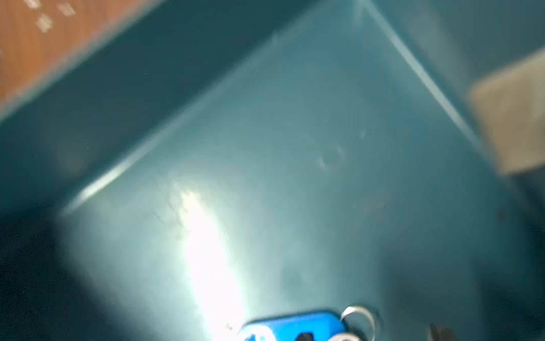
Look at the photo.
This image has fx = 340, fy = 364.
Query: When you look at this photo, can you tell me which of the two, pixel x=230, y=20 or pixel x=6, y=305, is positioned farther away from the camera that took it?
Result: pixel x=6, y=305
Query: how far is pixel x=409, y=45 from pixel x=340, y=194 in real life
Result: 79 mm
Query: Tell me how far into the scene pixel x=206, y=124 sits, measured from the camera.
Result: 174 mm
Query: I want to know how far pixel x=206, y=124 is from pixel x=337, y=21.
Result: 81 mm
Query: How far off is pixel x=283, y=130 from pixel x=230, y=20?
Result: 51 mm
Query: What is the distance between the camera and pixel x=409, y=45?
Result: 161 mm
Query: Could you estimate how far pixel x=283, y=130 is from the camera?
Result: 170 mm
